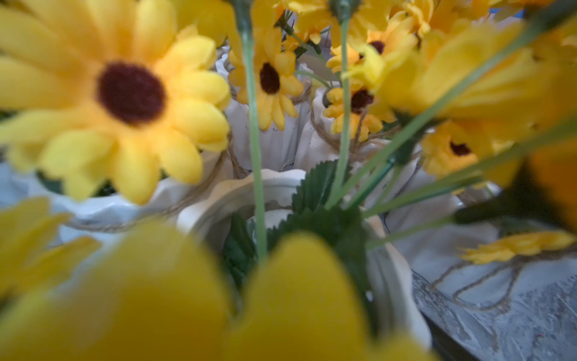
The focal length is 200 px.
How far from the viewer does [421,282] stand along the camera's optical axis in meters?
0.147

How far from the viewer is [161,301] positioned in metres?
0.042

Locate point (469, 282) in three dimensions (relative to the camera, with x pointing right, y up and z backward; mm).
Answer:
(120, -61, -126)

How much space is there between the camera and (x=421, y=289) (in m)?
0.144

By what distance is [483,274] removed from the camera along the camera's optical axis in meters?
0.117

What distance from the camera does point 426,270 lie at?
14.6 cm

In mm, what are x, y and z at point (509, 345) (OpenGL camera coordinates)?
(146, -98, -127)

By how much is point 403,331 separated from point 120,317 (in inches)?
2.88

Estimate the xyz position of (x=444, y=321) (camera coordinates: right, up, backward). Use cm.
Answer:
(11.0, -8.7, -13.2)

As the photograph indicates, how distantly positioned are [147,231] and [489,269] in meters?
0.169

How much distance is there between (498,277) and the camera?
0.373 ft

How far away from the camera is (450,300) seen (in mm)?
141

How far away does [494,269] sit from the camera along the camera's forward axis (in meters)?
0.112

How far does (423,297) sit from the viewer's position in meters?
0.140

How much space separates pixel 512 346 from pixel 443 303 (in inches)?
1.54
